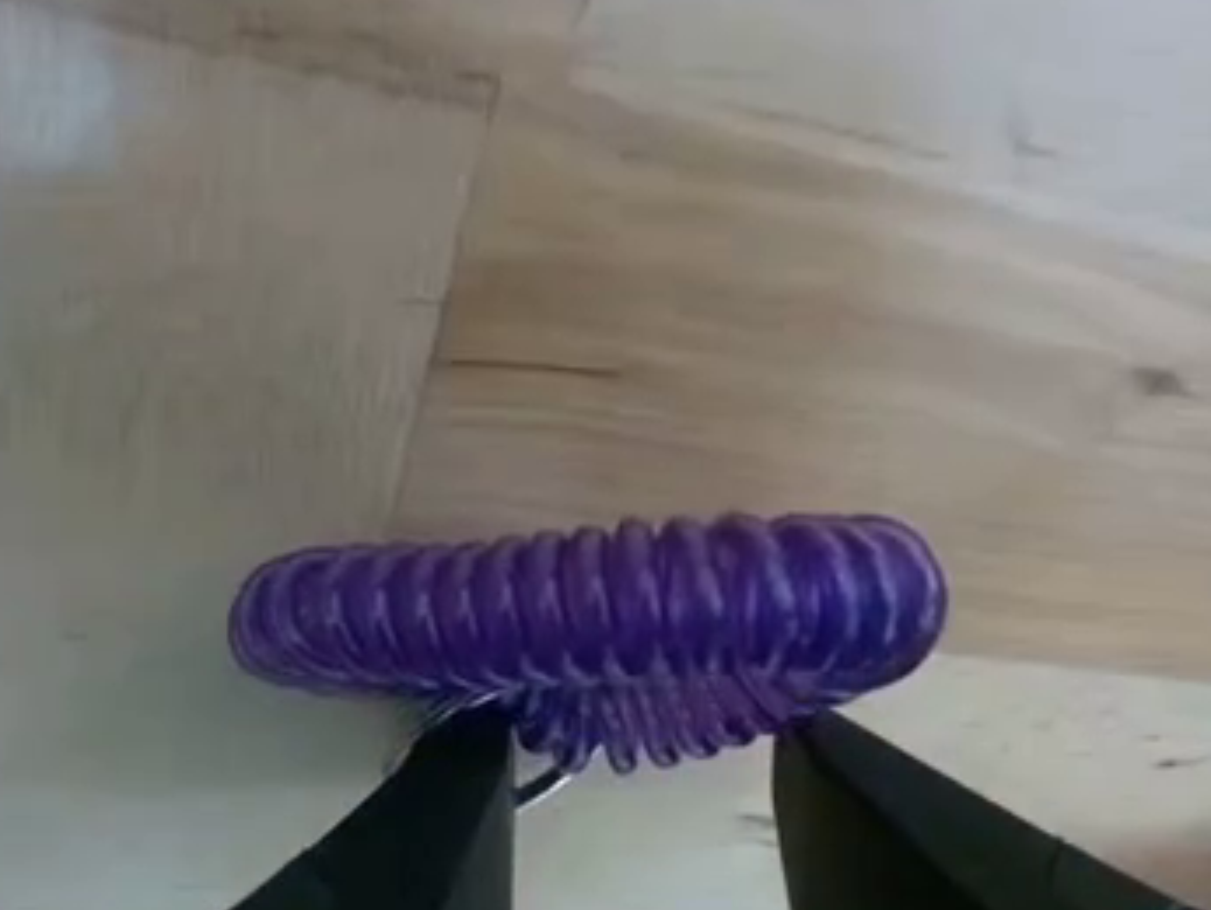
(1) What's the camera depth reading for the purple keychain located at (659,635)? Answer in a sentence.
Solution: Judging by eye, the purple keychain located at (659,635) is 3.6 inches from the camera.
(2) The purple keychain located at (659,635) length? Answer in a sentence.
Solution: The longest side of the purple keychain located at (659,635) is approximately 2.3 inches.
